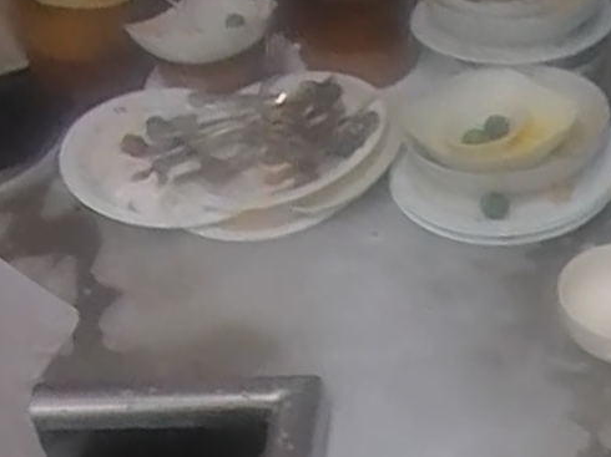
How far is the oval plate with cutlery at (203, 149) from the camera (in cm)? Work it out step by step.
Edges: (58, 169), (384, 132)
Actual size: about 35.6 cm
Apparent size = sqrt((384 - 58)^2 + (169 - 132)^2) = 328 px
Focal length: about 870 px
Distance = focal length * actual size / apparent size = 870 * 35.6 / 328 = 94.4 cm
